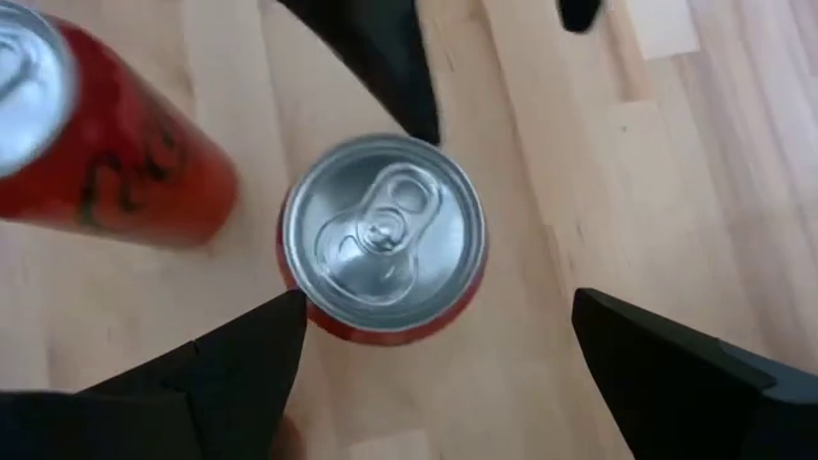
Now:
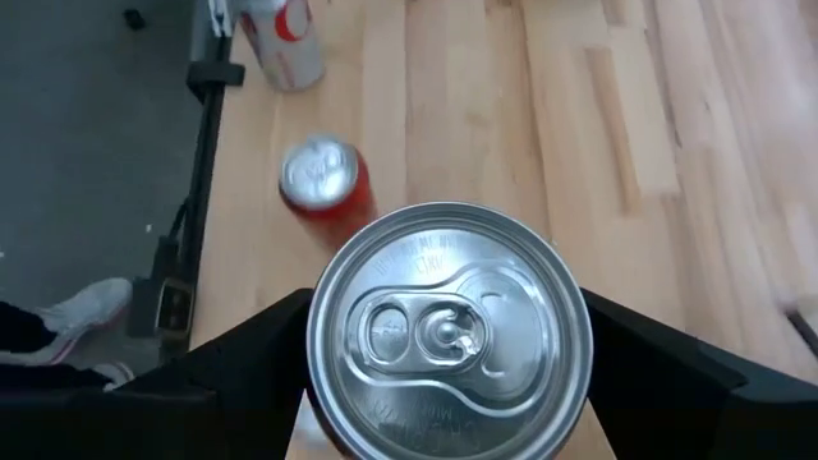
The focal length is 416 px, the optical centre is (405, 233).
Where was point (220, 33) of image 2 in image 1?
out of view
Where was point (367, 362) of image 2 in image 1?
moved
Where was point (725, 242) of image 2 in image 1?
[773, 116]
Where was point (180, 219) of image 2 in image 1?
out of view
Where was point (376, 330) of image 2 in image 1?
moved
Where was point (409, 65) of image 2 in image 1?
out of view
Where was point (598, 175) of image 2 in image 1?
[580, 43]
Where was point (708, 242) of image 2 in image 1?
[750, 120]
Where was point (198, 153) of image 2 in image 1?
out of view
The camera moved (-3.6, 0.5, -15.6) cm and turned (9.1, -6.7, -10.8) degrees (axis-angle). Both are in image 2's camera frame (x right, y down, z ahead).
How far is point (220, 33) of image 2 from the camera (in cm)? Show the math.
In image 1: out of view, so can't triangulate
Depth: about 46.9 cm
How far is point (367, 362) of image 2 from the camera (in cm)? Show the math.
In image 1: it moved, so can't triangulate
Depth: about 7.7 cm
